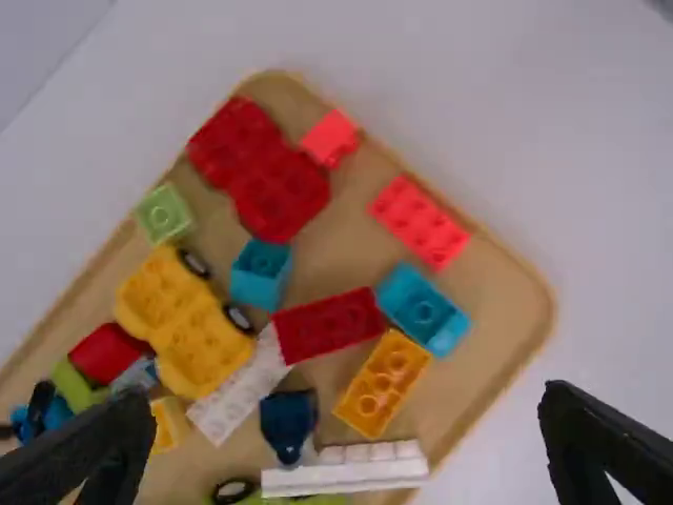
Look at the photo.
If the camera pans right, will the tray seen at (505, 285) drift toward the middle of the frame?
yes
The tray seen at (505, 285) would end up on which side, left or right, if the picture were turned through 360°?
right
